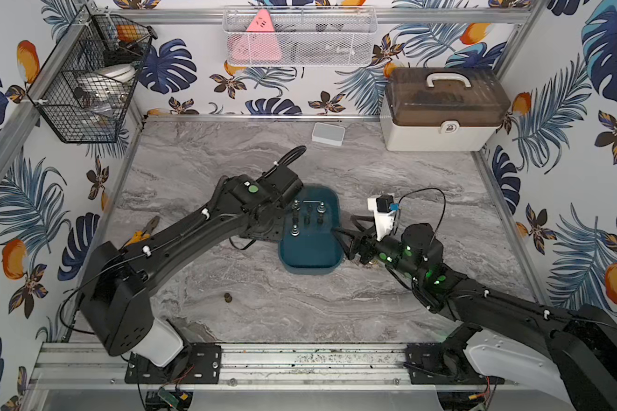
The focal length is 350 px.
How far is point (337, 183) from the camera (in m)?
1.070
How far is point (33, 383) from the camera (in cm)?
74.2
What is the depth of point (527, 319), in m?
0.497
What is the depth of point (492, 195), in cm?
107.6
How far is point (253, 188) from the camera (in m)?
0.575
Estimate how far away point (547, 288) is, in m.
0.911
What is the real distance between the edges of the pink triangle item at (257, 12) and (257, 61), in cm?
12.3
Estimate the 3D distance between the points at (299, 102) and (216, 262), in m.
0.617
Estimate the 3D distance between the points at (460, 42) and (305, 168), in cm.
59.9
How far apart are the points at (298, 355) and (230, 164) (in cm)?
57.8
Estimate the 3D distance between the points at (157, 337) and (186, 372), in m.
0.244
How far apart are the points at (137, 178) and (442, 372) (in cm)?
94.6
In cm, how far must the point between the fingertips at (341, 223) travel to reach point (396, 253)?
14.8
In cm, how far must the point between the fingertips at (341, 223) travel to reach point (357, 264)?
16.7
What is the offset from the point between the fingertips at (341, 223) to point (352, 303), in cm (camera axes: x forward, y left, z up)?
3.3, -3.0, -20.2
